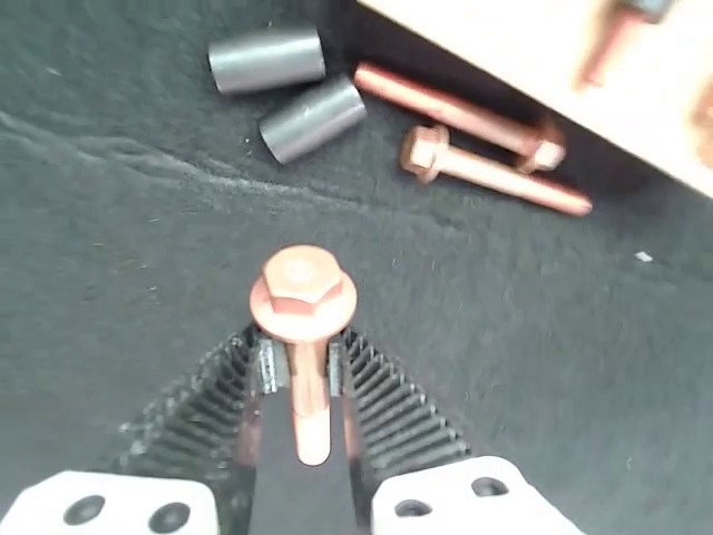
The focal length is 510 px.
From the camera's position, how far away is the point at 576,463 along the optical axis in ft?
0.783

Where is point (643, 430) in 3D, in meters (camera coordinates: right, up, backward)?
(0.132, -0.076, -0.227)

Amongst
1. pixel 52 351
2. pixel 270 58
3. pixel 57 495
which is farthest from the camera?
pixel 52 351

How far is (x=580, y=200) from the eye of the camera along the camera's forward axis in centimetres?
17.4

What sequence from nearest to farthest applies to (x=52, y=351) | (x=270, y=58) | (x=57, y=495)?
1. (x=57, y=495)
2. (x=270, y=58)
3. (x=52, y=351)

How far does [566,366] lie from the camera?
0.210 metres

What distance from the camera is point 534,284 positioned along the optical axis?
0.192m

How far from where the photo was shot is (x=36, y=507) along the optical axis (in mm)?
68

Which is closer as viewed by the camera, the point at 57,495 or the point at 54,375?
the point at 57,495

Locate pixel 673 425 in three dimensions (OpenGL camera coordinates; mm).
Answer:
(145, -73, -225)

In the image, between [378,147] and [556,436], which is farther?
[556,436]

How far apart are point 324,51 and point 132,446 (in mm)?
122

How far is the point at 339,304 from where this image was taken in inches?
4.35

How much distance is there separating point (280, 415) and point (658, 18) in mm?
199

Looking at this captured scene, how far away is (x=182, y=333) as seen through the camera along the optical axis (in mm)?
206

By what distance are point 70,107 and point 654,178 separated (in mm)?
195

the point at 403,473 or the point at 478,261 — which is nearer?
the point at 403,473

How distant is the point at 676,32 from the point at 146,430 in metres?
0.171

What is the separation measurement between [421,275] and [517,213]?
4.1 centimetres

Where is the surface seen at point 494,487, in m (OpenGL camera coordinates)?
(0.023, -0.035, -0.078)

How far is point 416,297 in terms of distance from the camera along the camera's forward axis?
7.74 inches

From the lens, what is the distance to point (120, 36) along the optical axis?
154mm

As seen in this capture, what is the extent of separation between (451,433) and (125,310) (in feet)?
0.505
